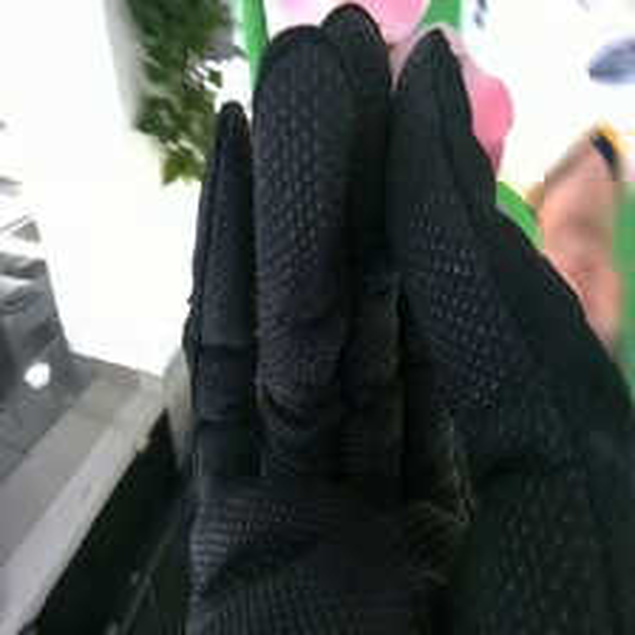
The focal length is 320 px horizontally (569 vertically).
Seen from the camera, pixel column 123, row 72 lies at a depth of 183.4 centimeters.
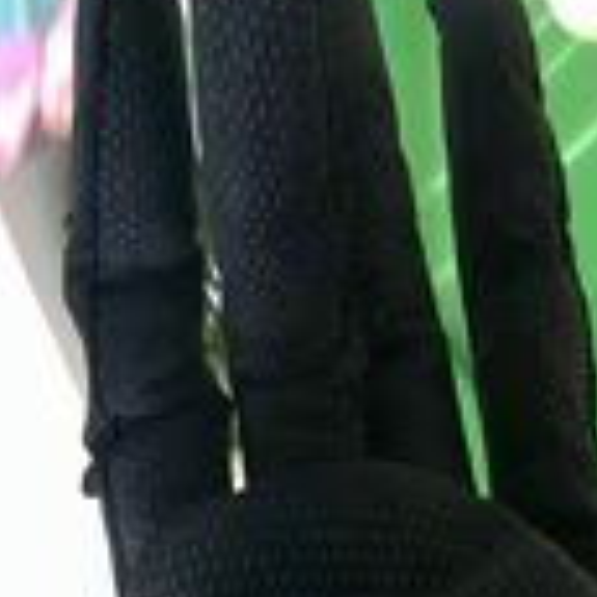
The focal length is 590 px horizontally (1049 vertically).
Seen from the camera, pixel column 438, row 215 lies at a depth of 132.5 centimeters.
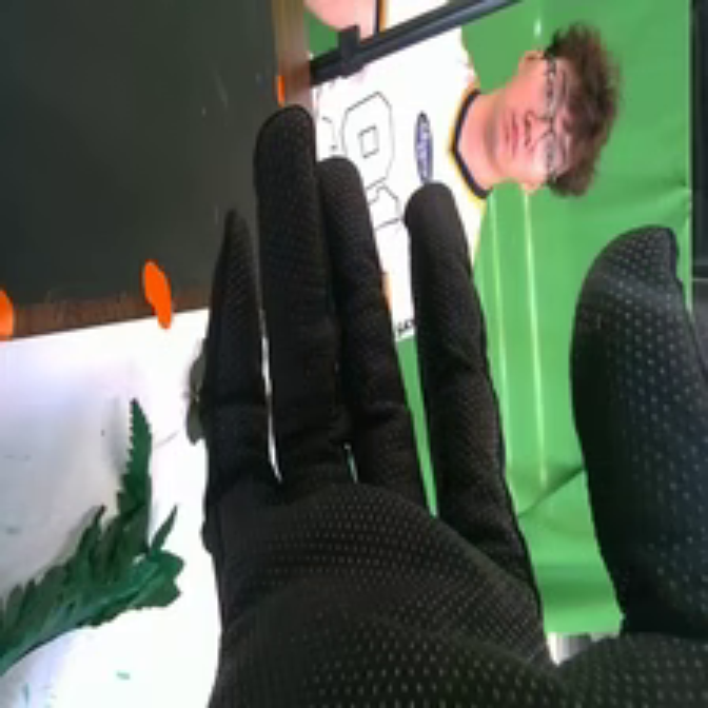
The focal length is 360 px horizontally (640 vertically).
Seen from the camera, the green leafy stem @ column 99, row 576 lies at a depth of 13.8 centimeters.
